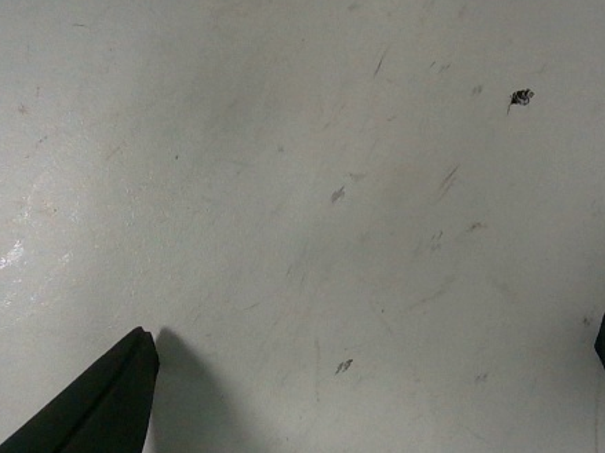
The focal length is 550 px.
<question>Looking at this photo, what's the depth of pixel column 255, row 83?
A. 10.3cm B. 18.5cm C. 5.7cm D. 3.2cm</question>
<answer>A.</answer>
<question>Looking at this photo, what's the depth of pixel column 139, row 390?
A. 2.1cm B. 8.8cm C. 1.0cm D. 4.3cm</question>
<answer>B.</answer>
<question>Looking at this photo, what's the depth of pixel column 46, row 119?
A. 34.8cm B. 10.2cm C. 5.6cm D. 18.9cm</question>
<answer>B.</answer>
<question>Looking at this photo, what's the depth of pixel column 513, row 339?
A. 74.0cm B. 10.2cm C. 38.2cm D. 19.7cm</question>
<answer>B.</answer>
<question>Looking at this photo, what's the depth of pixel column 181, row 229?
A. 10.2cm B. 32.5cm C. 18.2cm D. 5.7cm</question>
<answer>A.</answer>
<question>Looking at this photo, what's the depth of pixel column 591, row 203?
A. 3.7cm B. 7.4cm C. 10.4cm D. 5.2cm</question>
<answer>C.</answer>
